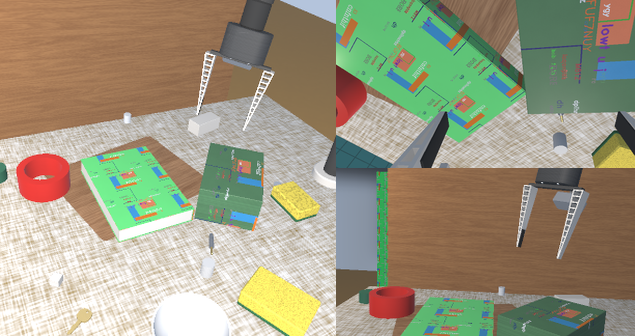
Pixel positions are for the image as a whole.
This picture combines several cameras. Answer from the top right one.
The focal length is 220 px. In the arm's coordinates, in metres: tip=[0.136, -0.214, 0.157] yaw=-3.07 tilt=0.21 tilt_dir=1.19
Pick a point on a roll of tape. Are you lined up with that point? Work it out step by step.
Roll of tape: pixel (338, 90)
Spot straight below the gripper: (534, 39)
Offset right in the picture ≈ -0.281 m
Offset up in the picture ≈ -0.110 m
Picture right, in the arm's axes = (cos(yaw), sin(yaw)) = (cos(-3.07), sin(-3.07)) = (-0.997, -0.072)
Picture up, in the arm's axes = (-sin(yaw), cos(yaw)) = (0.072, -0.997)
Move = offset right · picture right + offset up · picture up = -0.281 · (-0.997, -0.072) + (-0.110) · (0.072, -0.997) = (0.272, 0.130) m
New position = tip + move = (0.136, -0.214) + (0.272, 0.130) = (0.408, -0.084) m
Length of the move = √(0.272² + 0.130²) = 0.301 m
Lined up (within 0.02 m)? 0.301 ≥ 0.02, so no
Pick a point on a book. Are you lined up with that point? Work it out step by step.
Book: pixel (417, 49)
Spot straight below the gripper: (534, 39)
Offset right in the picture ≈ -0.144 m
Offset up in the picture ≈ -0.041 m
Picture right, in the arm's axes = (cos(yaw), sin(yaw)) = (cos(-3.07), sin(-3.07)) = (-0.997, -0.072)
Picture up, in the arm's axes = (-sin(yaw), cos(yaw)) = (0.072, -0.997)
Move = offset right · picture right + offset up · picture up = -0.144 · (-0.997, -0.072) + (-0.041) · (0.072, -0.997) = (0.141, 0.051) m
New position = tip + move = (0.136, -0.214) + (0.141, 0.051) = (0.277, -0.163) m
Length of the move = √(0.141² + 0.051²) = 0.150 m
Lined up (within 0.02 m)? 0.150 ≥ 0.02, so no
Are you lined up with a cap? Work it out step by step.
Cap: pixel (559, 142)
Spot straight below the gripper: (534, 39)
Offset right in the picture ≈ 0.053 m
Offset up in the picture ≈ -0.210 m
Picture right, in the arm's axes = (cos(yaw), sin(yaw)) = (cos(-3.07), sin(-3.07)) = (-0.997, -0.072)
Picture up, in the arm's axes = (-sin(yaw), cos(yaw)) = (0.072, -0.997)
Move = offset right · picture right + offset up · picture up = 0.053 · (-0.997, -0.072) + (-0.210) · (0.072, -0.997) = (-0.068, 0.206) m
New position = tip + move = (0.136, -0.214) + (-0.068, 0.206) = (0.068, -0.008) m
Length of the move = √((-0.068)² + 0.206²) = 0.217 m
Lined up (within 0.02 m)? 0.217 ≥ 0.02, so no
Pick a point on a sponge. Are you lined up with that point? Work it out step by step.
Sponge: pixel (619, 160)
Spot straight below the gripper: (534, 39)
Offset right in the picture ≈ 0.151 m
Offset up in the picture ≈ -0.230 m
Picture right, in the arm's axes = (cos(yaw), sin(yaw)) = (cos(-3.07), sin(-3.07)) = (-0.997, -0.072)
Picture up, in the arm's axes = (-sin(yaw), cos(yaw)) = (0.072, -0.997)
Move = offset right · picture right + offset up · picture up = 0.151 · (-0.997, -0.072) + (-0.230) · (0.072, -0.997) = (-0.167, 0.218) m
New position = tip + move = (0.136, -0.214) + (-0.167, 0.218) = (-0.031, 0.004) m
Length of the move = √((-0.167)² + 0.218²) = 0.275 m
Lined up (within 0.02 m)? 0.275 ≥ 0.02, so no
